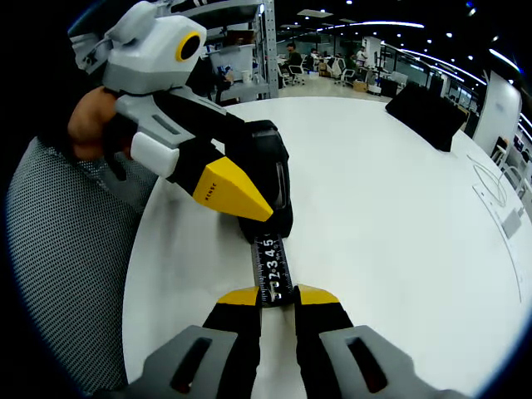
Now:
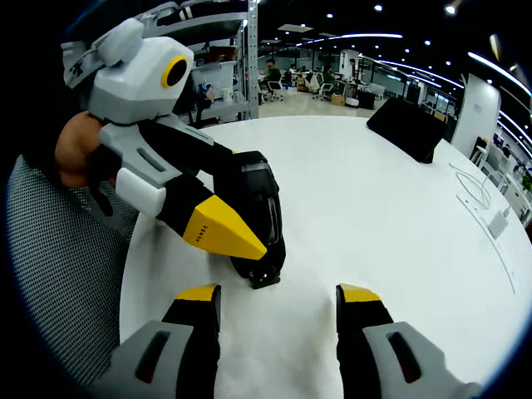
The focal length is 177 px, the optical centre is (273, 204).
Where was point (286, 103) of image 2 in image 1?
[307, 87]
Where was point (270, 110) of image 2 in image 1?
[291, 93]
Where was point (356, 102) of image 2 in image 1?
[378, 90]
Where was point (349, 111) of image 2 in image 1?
[371, 98]
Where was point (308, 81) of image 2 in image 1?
[330, 66]
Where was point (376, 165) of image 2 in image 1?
[392, 148]
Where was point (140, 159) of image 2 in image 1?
[155, 124]
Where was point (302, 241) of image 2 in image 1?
[311, 214]
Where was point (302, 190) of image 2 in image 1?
[315, 166]
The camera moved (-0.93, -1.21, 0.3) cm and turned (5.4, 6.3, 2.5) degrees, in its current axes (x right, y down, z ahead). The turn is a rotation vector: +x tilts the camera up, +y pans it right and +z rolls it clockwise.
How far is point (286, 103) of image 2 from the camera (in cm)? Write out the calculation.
Same point in image 1: (307, 87)
Lens distortion: too large to triangulate
Estimated depth ≈ 349.0 cm
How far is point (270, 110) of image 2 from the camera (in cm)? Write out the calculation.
Same point in image 1: (291, 93)
Lens distortion: too large to triangulate
Estimated depth ≈ 307.2 cm
